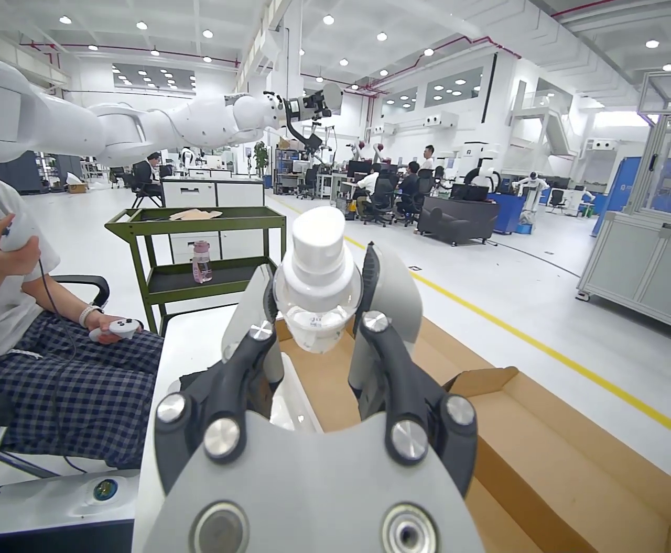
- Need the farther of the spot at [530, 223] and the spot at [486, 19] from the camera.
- The spot at [530, 223].
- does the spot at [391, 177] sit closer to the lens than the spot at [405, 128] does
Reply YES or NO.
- YES.
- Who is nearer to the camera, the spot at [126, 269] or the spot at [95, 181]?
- The spot at [126, 269].
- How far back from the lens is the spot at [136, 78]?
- Roughly 589 cm.
